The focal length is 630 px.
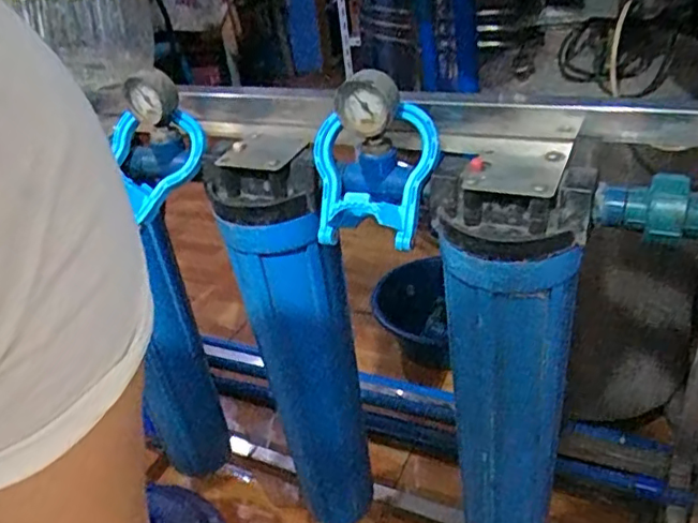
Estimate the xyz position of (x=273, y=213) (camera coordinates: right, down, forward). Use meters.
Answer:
(-0.071, -0.045, 0.596)

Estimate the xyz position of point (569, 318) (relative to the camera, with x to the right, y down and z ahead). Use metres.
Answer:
(0.195, 0.051, 0.556)

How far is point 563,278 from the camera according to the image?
0.52 m

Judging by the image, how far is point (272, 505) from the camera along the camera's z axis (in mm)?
1230

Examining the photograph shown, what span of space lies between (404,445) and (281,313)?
0.73 m

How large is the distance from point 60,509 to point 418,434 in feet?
3.27

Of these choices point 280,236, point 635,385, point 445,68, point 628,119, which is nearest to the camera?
point 628,119

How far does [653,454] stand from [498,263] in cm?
70.0

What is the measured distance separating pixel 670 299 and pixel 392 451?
0.63 metres

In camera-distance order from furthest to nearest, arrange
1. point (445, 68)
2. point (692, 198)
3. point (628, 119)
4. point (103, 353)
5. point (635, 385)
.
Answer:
point (445, 68) → point (635, 385) → point (628, 119) → point (692, 198) → point (103, 353)

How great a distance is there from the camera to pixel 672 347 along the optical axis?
1033 mm

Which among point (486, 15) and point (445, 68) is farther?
point (445, 68)

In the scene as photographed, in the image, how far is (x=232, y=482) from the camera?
127.1cm

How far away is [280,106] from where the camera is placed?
27.06 inches

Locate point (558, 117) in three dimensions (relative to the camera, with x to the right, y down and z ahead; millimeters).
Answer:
(191, -132, 576)

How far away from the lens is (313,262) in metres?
0.65

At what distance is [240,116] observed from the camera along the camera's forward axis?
0.72 metres

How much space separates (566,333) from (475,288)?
98mm

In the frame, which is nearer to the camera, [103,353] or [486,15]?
[103,353]

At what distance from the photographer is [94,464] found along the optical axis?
23.7 cm

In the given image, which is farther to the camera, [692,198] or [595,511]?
[595,511]

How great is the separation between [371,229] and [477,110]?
119.8cm

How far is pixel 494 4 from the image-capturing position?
3.645 ft
